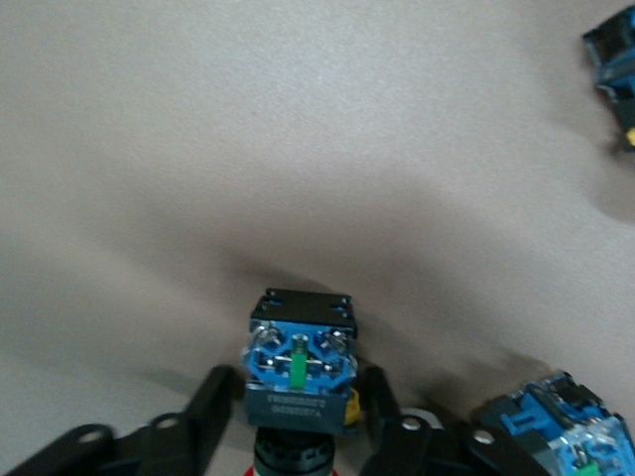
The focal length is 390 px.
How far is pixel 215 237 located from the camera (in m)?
0.141

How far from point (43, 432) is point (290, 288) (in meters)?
0.127

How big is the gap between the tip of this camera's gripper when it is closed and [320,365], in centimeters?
5.0

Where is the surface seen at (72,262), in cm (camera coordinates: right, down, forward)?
(-9.5, 0.8, 14.6)

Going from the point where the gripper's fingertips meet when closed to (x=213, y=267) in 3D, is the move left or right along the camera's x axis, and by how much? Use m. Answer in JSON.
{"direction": "left", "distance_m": 0.030}

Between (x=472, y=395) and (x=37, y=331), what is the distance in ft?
0.577

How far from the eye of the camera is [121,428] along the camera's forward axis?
162mm

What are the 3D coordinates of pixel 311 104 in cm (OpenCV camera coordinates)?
(-0.3, -4.6, 12.9)

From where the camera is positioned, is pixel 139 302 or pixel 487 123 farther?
pixel 139 302

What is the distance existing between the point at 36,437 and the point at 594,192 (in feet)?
0.793

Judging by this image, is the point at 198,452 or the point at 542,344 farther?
the point at 542,344

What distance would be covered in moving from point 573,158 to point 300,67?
0.097 metres

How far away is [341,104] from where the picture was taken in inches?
5.07

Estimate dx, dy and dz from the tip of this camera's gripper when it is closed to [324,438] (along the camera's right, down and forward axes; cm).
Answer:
(1.2, 0.6, -3.2)

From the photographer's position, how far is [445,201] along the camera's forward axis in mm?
135

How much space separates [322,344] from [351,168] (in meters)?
0.060

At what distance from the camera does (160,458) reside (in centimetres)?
9.1

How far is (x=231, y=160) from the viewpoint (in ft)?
0.442

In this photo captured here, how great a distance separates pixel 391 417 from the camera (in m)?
0.118

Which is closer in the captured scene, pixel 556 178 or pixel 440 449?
pixel 440 449

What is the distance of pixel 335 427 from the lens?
12.4 cm

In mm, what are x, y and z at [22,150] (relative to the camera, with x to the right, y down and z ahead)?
(-108, -33, 138)

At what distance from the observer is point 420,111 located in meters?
0.128

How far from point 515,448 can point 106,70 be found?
6.74 inches
